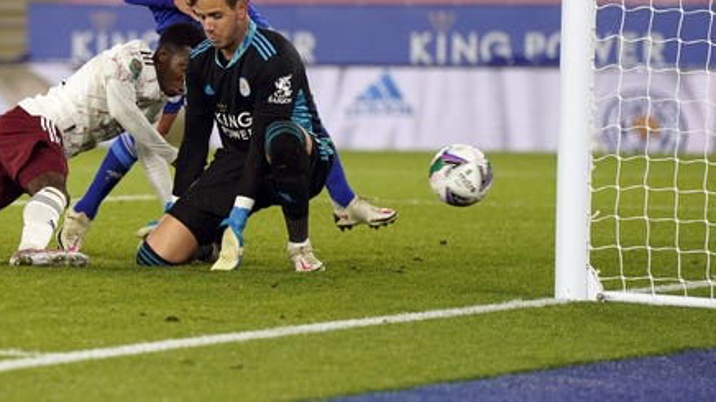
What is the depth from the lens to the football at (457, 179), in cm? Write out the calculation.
Opposite edges: (428, 175), (492, 175)
Actual span across the line of sight ≈ 28.2 cm
Span in pixels = 492 − 428 = 64 px
Focal length ≈ 4110 px
Distance = focal length × actual span / span in pixels = 4110 × 28.2 / 64 = 1811.0 cm
